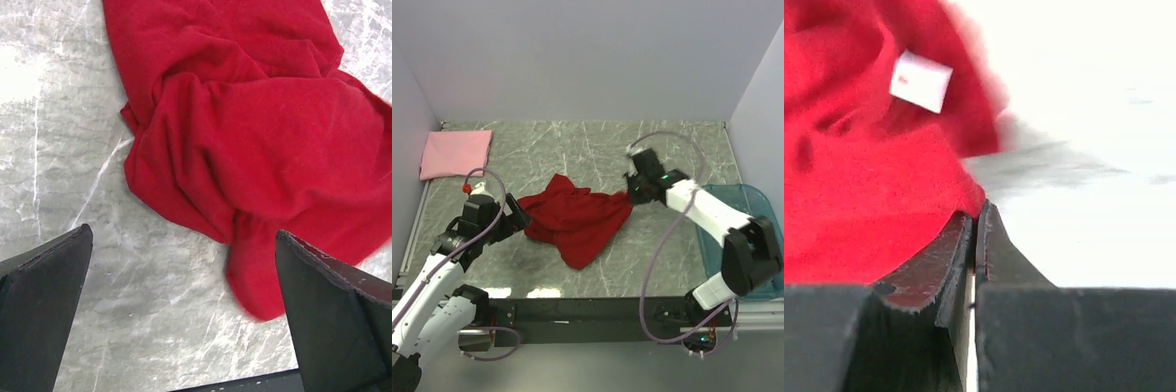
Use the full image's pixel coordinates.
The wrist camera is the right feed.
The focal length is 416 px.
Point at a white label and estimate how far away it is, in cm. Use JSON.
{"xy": [921, 81], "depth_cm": 21.9}
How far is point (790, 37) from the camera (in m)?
0.22
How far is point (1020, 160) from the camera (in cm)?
24.2
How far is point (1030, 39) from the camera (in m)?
0.22
